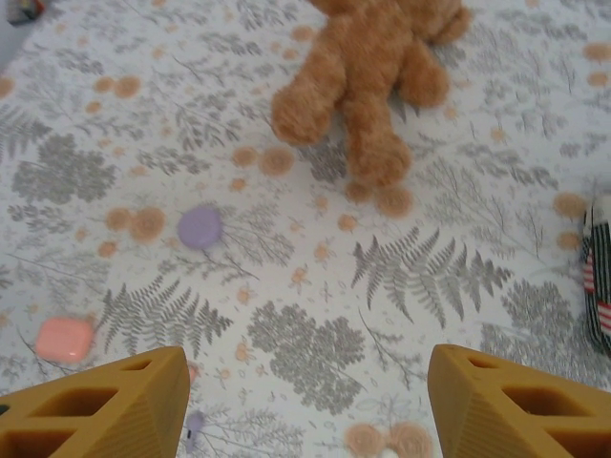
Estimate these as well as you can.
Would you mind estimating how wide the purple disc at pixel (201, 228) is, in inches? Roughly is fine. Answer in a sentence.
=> The estimated width of the purple disc at pixel (201, 228) is 2 inches.
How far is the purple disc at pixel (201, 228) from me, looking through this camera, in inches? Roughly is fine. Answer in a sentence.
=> The z-distance from the camera to the purple disc at pixel (201, 228) is 16 inches.
